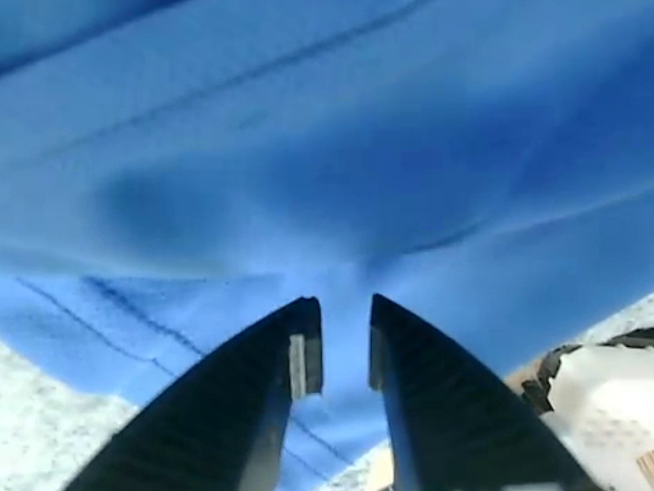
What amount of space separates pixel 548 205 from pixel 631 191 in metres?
0.020

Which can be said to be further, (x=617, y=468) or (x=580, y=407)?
(x=617, y=468)

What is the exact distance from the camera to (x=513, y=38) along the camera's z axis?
107 millimetres

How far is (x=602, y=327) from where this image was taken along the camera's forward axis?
19.7 cm

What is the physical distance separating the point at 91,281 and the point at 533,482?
0.295 ft

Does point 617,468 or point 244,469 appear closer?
point 244,469

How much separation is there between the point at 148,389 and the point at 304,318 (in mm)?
51

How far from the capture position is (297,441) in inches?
7.14

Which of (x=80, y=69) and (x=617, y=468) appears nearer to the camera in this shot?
(x=80, y=69)

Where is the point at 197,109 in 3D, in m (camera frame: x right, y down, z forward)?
(-0.021, -0.022, 0.100)

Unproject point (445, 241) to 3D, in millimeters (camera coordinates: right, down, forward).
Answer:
(27, -1, 142)

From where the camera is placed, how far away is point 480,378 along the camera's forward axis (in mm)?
104

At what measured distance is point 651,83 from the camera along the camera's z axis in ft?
0.408

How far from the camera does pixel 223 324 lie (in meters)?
0.148

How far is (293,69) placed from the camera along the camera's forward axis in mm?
99

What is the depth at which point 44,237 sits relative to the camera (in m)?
0.110

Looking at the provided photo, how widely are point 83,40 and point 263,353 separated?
59 millimetres
